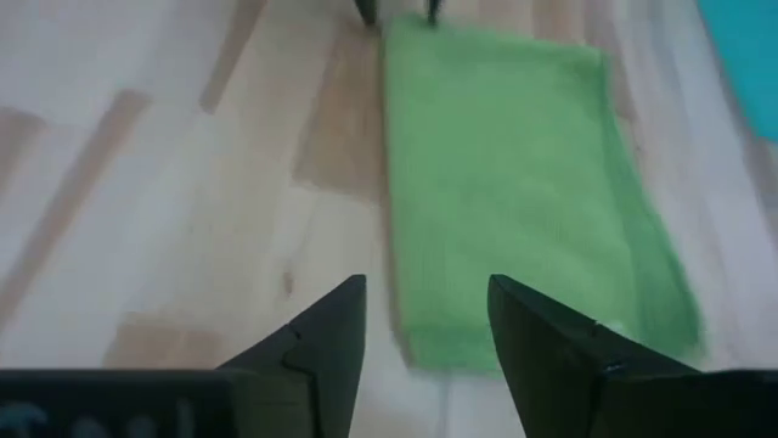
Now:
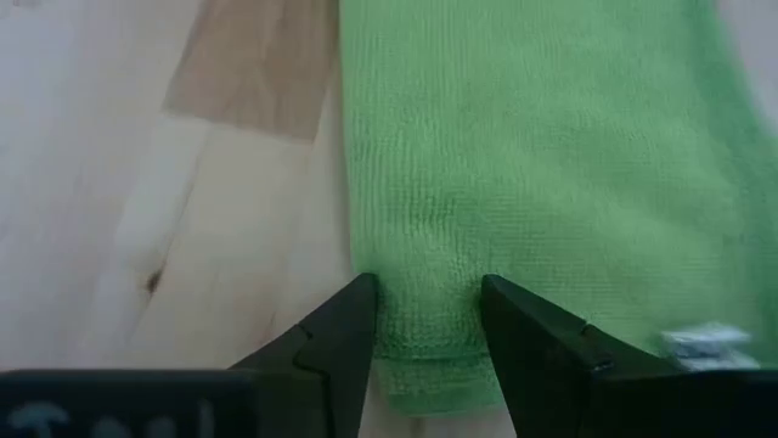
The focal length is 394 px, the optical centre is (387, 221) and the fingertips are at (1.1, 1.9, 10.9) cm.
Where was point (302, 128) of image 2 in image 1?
[369, 193]
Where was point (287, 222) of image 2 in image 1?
[362, 252]
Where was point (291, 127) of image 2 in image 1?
[364, 192]
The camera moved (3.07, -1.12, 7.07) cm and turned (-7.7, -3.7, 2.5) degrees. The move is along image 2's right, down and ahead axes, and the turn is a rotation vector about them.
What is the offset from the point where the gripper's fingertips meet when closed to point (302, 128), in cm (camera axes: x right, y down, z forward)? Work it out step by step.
Match in image 1: (369, 193)
Lens distortion: small
With the camera's turn undone = (369, 193) rotated by (7.7, 3.7, -2.5) degrees = (392, 139)
Disparity in x = 392 - 302 = 90 px
Pixels from centre = 392 - 387 = 5 px
Depth = (focal length × move right - pixels from centre × move ahead) / disparity = (394 × 3.07 - 5 × 7.07) / 90 = (1209.58 - 35.35) / 90 = 1174.23 / 90 = 13.0 cm
Right of the camera = (x - centre x) × depth / focal length = (302 - 387) × 13.0 / 394 = -2.8 cm
Down from the camera = (y - centre y) × depth / focal length = (128 - 221) × 13.0 / 394 = -3.1 cm
From the fingertips = (right, down, depth) - fingertips = (-2.8, -3.1, 13.0) - (1.1, 1.9, 10.9) = (-3.9, -5.0, 2.1) cm
If I closed now, would that point be between the fingertips? no
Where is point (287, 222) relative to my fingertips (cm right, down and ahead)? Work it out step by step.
Match in image 1: (362, 252)
Lens distortion: small
With the camera's turn undone = (362, 252) rotated by (7.7, 3.7, -2.5) degrees = (388, 199)
Disparity in x = 388 - 287 = 101 px
Pixels from centre = 388 - 387 = 1 px
Depth = (focal length × move right - pixels from centre × move ahead) / disparity = (394 × 3.07 - 1 × 7.07) / 101 = (1209.58 - 7.07) / 101 = 1202.51 / 101 = 11.9 cm
Right of the camera = (x - centre x) × depth / focal length = (287 - 387) × 11.9 / 394 = -3.0 cm
Down from the camera = (y - centre y) × depth / focal length = (222 - 221) × 11.9 / 394 = 0.0 cm
From the fingertips = (right, down, depth) - fingertips = (-3.0, 0.0, 11.9) - (1.1, 1.9, 10.9) = (-4.1, -1.9, 1.0) cm
If I closed now, would that point be between the fingertips? no
